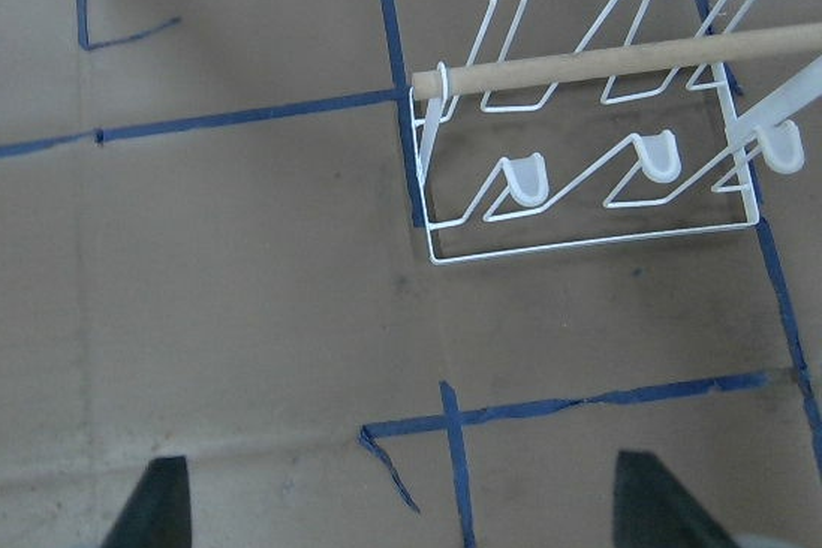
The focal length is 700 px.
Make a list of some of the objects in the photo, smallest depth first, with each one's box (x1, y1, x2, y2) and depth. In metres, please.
- wooden dowel: [412, 22, 822, 100], 0.338 m
- blue tape: [96, 88, 406, 144], 0.529 m

